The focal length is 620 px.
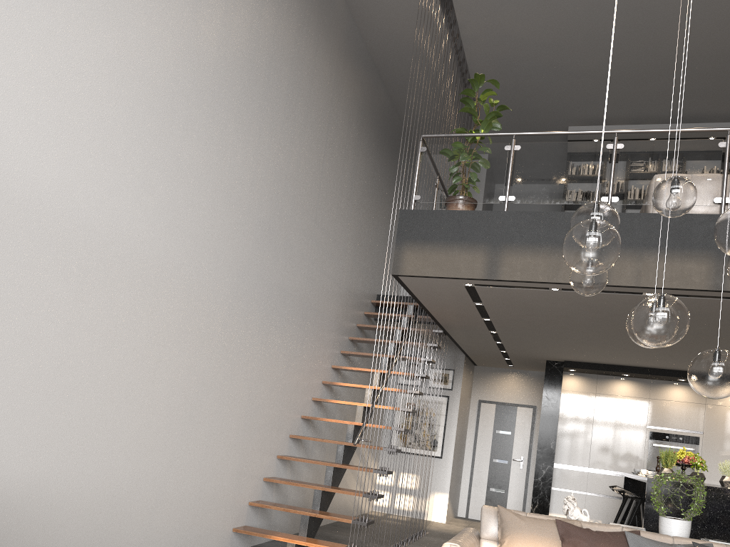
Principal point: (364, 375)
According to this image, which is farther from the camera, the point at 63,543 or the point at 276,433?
the point at 276,433

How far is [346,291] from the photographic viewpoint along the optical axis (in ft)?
25.8

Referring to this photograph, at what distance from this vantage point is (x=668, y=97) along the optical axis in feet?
26.1

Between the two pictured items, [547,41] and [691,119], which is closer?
[547,41]

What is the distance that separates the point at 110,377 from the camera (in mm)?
3957

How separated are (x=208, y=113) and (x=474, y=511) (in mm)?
7990

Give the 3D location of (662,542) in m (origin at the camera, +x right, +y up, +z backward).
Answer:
(1.97, -1.11, -4.14)

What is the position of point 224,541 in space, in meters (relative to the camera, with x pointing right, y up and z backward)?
(-1.25, -1.48, -5.55)

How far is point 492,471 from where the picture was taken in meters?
10.7

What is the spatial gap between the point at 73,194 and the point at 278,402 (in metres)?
3.17

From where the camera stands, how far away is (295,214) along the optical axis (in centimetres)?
627

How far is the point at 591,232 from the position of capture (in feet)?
8.32

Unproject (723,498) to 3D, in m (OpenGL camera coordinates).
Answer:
(3.41, -1.18, -5.93)

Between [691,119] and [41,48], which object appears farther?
[691,119]

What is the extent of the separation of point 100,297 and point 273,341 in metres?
2.39

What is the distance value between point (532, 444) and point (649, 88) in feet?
18.2

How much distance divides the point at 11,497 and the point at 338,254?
4.94 meters

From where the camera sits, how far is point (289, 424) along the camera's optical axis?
260 inches

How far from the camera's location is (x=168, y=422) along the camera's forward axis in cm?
459

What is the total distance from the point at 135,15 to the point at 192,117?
769mm

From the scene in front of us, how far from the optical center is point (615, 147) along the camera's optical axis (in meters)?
5.15

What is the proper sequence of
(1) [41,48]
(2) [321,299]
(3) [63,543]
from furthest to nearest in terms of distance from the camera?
(2) [321,299] → (3) [63,543] → (1) [41,48]

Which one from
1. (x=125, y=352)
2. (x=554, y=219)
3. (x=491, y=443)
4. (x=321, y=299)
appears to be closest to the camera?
(x=125, y=352)
